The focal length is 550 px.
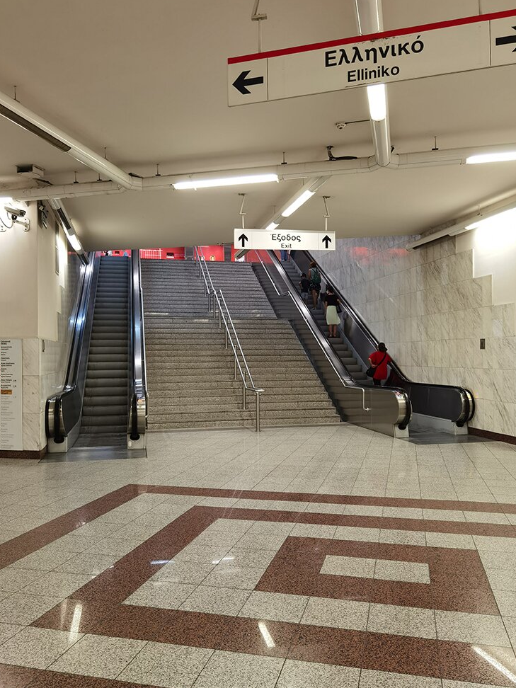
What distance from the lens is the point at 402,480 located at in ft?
20.3

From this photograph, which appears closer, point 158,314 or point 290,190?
point 290,190

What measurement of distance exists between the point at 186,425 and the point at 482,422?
5290 millimetres

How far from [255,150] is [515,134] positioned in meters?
2.88

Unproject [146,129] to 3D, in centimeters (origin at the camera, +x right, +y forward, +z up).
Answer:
(-116, 578, 223)

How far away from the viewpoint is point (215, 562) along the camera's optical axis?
149 inches

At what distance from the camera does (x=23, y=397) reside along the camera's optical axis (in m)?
7.85

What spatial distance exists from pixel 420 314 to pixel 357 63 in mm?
9056

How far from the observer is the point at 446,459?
7.43m

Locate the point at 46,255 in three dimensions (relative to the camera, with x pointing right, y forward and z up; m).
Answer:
(-3.18, 8.34, 1.34)

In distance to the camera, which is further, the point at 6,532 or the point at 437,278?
the point at 437,278

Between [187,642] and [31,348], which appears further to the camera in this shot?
[31,348]

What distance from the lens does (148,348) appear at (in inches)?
501

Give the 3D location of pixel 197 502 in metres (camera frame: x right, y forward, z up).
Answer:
(-0.59, 5.33, -1.52)

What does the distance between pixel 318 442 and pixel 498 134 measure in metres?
5.09

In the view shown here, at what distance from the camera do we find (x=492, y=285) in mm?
9198

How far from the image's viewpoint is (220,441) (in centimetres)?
909

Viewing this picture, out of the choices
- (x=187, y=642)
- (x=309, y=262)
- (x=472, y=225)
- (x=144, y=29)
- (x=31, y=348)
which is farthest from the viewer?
(x=309, y=262)

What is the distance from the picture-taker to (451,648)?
2.62m

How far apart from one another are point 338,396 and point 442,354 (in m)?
2.30

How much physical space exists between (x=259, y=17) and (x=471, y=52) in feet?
4.64

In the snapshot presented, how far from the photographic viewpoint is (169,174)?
703 centimetres

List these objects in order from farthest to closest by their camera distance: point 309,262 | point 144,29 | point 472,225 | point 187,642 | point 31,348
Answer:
1. point 309,262
2. point 472,225
3. point 31,348
4. point 144,29
5. point 187,642
